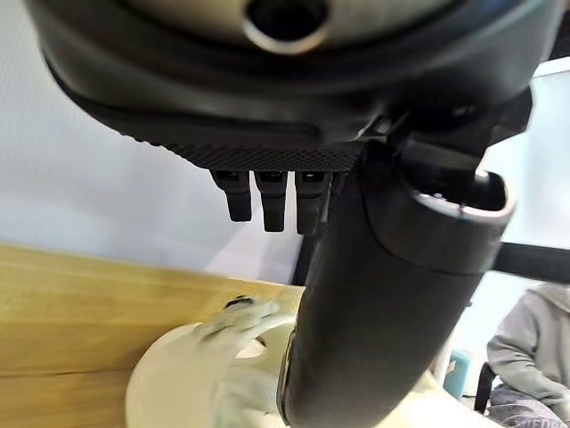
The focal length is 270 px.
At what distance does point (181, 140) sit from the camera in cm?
6.1

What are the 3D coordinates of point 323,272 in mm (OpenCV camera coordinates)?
(7, 12, 69)

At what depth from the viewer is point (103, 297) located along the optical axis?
0.595 feet

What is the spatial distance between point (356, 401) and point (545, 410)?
107.3 cm

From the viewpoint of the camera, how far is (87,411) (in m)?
0.16

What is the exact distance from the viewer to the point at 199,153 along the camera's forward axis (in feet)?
0.26

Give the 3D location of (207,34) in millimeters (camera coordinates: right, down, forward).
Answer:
(-14, -29, 41)

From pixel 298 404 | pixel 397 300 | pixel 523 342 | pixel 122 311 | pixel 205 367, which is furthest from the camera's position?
pixel 523 342

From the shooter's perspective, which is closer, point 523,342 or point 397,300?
point 397,300

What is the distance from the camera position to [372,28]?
4.0 centimetres

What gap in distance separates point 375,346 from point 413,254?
0.03 m

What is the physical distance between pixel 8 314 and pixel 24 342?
19 mm

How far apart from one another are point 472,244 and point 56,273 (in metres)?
0.21

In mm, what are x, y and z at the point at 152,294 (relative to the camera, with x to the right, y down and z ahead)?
(-109, 52, 203)

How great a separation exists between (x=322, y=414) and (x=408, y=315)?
0.05m

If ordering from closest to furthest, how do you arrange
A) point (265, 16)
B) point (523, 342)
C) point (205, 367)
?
point (265, 16) < point (205, 367) < point (523, 342)

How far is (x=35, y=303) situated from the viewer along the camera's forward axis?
0.517 feet

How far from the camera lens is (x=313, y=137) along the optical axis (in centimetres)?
5.6

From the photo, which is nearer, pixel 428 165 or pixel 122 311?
pixel 428 165

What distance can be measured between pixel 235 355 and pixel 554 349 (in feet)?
3.91

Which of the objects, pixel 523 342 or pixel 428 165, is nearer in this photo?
pixel 428 165

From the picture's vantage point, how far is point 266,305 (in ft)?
0.52

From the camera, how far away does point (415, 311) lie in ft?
0.20
